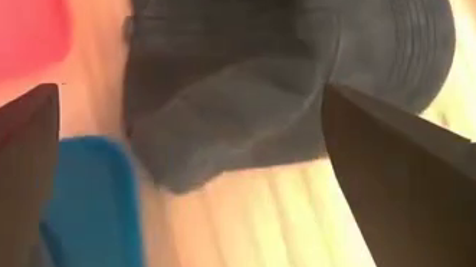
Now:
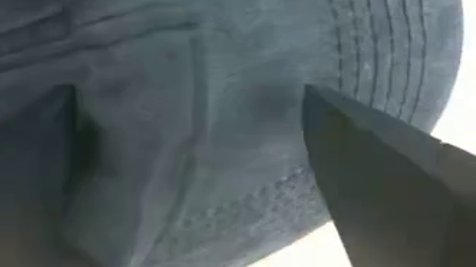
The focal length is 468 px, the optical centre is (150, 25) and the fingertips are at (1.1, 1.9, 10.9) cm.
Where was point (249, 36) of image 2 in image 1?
[358, 24]
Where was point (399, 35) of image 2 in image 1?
[423, 38]
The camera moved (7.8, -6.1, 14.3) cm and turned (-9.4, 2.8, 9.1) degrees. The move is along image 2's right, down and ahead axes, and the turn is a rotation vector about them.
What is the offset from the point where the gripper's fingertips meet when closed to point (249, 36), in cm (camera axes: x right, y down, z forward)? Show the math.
Match in image 1: (358, 24)
Lens distortion: small
Without the rotation = (358, 24) rotated by (9.4, -2.8, -9.1) degrees = (326, -84)
Shift in y = -84 - 36 = -120 px
Pixels from centre = -84 - 25 = -109 px
Depth = (focal length * move down - pixels from centre * move ahead) / shift = (468 * (-6.1) - (-109) * 14.3) / (-120) = (-2854.8 - (-1558.7)) / (-120) = -1296.1 / (-120) = 10.8 cm
Right of the camera = (x - centre x) * depth / focal length = (249 - 150) * 10.8 / 468 = 2.3 cm
Down from the camera = (y - centre y) * depth / focal length = (36 - 25) * 10.8 / 468 = 0.3 cm
From the fingertips = (right, down, depth) - fingertips = (2.3, 0.3, 10.8) - (1.1, 1.9, 10.9) = (1.2, -1.6, -0.1) cm
Between the fingers? maybe
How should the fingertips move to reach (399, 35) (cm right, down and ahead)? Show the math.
Match in image 1: (423, 38)
Lens distortion: small
Without the rotation = (423, 38) rotated by (9.4, -2.8, -9.1) degrees = (390, -80)
Shift in y = -80 - 35 = -115 px
Pixels from centre = -80 - 25 = -105 px
Depth = (focal length * move down - pixels from centre * move ahead) / shift = (468 * (-6.1) - (-105) * 14.3) / (-115) = (-2854.8 - (-1501.5)) / (-115) = -1353.3 / (-115) = 11.8 cm
Right of the camera = (x - centre x) * depth / focal length = (399 - 150) * 11.8 / 468 = 6.3 cm
Down from the camera = (y - centre y) * depth / focal length = (35 - 25) * 11.8 / 468 = 0.3 cm
From the fingertips = (right, down, depth) - fingertips = (6.3, 0.3, 11.8) - (1.1, 1.9, 10.9) = (5.2, -1.6, 0.9) cm
Between the fingers? no
